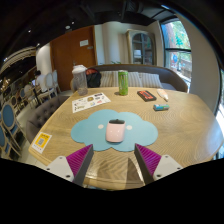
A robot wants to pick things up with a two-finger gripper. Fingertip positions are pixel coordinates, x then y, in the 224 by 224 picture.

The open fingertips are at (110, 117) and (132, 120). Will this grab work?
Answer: No

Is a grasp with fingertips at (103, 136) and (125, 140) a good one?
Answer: Yes

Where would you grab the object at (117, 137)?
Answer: [[104, 131], [127, 132]]

